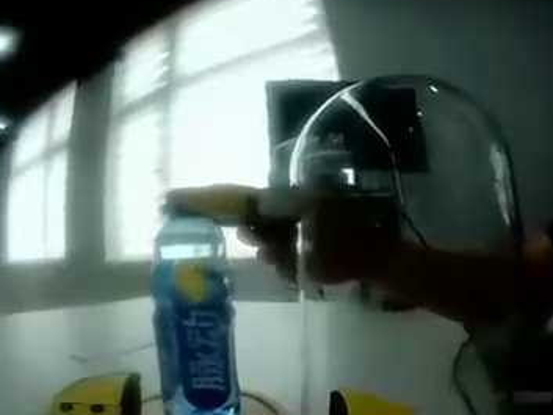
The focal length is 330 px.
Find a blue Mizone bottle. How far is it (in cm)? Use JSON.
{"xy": [191, 274], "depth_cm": 25.2}
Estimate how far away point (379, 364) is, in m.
0.441
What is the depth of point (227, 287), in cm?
26.9
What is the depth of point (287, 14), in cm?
168.8
